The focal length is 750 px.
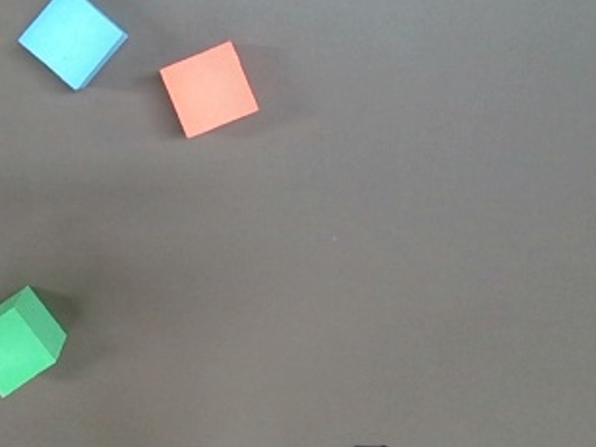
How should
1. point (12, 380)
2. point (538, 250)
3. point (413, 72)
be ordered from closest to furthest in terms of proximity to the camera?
point (12, 380) → point (413, 72) → point (538, 250)

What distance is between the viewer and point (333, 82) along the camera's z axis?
0.664 meters

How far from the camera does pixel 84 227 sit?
66.6 cm

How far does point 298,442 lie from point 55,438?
0.776 ft

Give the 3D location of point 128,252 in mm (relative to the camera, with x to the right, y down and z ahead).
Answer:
(-156, 27, 676)

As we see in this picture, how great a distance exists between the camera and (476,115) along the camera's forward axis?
2.254ft

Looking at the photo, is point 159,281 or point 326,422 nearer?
point 159,281

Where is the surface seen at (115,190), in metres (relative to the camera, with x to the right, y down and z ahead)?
(-0.166, -0.030, 0.661)

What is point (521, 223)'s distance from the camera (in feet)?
2.350

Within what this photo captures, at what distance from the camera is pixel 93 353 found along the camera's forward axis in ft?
2.279

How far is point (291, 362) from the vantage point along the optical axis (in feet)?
2.366

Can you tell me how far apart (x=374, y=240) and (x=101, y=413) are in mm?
307

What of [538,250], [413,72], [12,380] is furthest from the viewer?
[538,250]

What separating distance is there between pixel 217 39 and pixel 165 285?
0.228 m

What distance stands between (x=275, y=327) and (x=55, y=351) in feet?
0.669

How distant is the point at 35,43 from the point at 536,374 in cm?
54.8

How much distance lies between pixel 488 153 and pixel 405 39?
0.418 ft

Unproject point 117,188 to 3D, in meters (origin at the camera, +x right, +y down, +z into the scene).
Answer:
(-0.164, -0.031, 0.661)

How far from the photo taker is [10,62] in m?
0.623

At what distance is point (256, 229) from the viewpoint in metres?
0.686

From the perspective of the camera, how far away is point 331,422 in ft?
2.431

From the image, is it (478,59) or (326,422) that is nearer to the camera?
(478,59)

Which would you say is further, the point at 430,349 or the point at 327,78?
the point at 430,349
